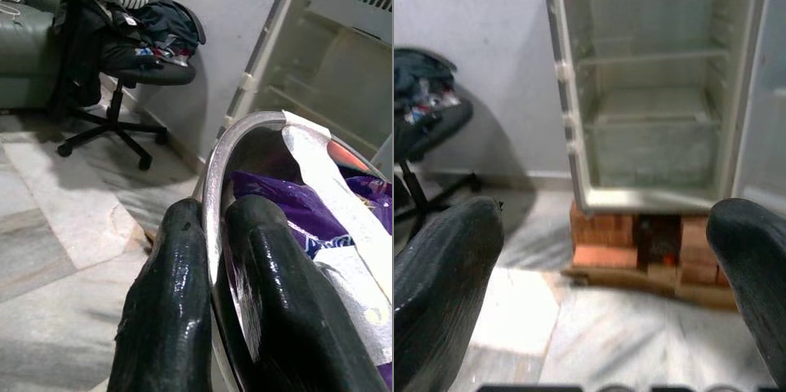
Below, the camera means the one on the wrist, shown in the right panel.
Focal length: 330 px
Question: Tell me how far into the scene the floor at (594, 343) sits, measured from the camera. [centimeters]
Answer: From where the picture was taken, the floor at (594, 343) is about 90.2 cm away.

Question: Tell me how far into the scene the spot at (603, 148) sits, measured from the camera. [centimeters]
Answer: From where the picture was taken, the spot at (603, 148) is about 98.1 cm away.

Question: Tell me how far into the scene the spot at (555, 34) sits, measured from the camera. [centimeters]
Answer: From where the picture was taken, the spot at (555, 34) is about 75.5 cm away.

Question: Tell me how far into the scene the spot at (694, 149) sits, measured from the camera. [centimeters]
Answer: From where the picture was taken, the spot at (694, 149) is about 94.2 cm away.

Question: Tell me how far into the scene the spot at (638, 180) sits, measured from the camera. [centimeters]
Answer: From where the picture was taken, the spot at (638, 180) is about 103.0 cm away.

